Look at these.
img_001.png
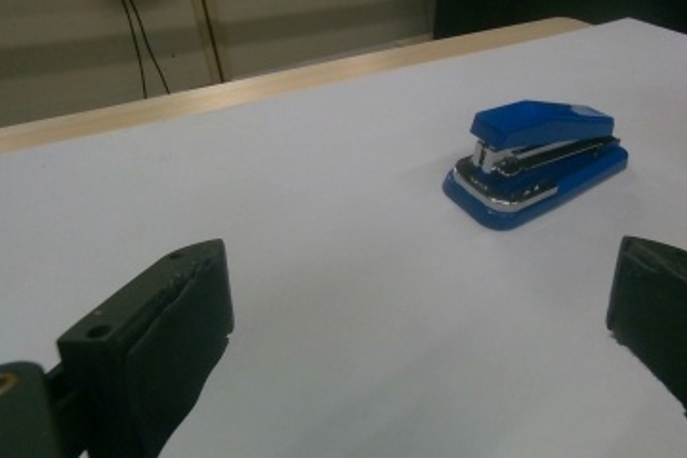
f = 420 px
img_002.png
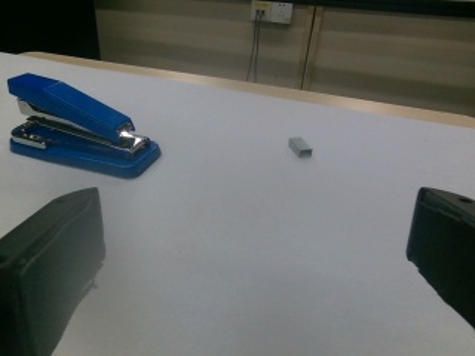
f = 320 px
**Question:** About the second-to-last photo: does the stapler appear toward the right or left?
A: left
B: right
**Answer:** B: right

